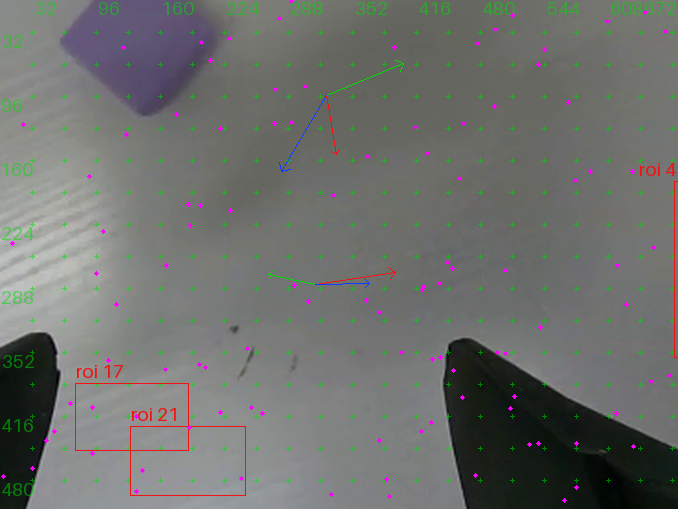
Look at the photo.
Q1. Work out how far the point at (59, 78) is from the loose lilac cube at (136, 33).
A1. 1.2 in

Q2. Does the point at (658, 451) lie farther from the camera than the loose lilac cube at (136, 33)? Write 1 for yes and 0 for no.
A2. 0

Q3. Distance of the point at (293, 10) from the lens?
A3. 8.1 in

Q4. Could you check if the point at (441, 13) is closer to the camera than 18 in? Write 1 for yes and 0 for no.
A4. 1

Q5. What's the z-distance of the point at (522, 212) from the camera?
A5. 8.9 in

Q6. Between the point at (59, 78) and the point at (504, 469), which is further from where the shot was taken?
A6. the point at (59, 78)

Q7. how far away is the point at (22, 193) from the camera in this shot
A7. 8.0 in

